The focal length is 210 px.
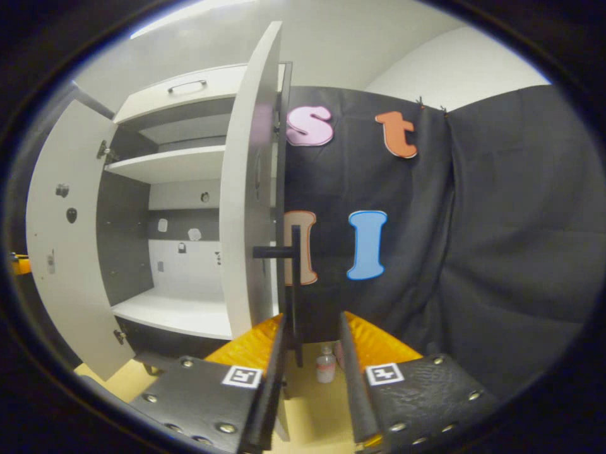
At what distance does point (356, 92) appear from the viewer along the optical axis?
369mm

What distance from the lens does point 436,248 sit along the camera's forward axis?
387 millimetres

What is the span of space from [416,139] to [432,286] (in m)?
0.399

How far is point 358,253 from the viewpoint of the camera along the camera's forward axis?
377mm

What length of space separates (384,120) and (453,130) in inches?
8.67

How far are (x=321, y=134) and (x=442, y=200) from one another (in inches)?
12.44

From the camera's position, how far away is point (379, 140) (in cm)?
37.0

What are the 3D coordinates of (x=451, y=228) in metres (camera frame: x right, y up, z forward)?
(0.349, -0.002, 0.384)

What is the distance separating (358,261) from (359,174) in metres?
0.195

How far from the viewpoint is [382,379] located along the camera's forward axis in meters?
0.049

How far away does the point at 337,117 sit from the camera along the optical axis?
0.367 meters

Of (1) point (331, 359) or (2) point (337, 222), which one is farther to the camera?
(1) point (331, 359)

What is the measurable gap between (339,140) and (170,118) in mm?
327

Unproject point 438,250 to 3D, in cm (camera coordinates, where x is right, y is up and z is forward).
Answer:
(31.2, -5.9, 38.7)

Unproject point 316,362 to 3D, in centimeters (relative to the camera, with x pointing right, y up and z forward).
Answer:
(4.1, -54.1, 55.6)

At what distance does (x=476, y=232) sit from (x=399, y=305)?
0.265 metres

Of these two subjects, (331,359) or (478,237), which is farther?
(331,359)

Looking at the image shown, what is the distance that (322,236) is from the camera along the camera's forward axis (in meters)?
0.373

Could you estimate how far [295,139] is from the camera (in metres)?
0.365

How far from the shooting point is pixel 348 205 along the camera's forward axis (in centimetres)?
37.2
